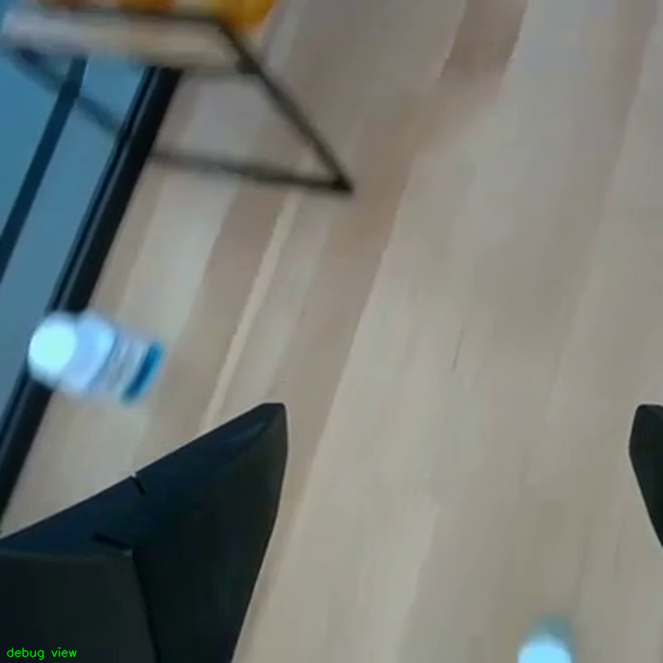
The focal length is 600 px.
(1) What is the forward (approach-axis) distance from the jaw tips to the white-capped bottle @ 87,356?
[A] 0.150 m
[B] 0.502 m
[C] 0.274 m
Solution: C
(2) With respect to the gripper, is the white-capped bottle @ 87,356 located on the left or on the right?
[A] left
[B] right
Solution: A
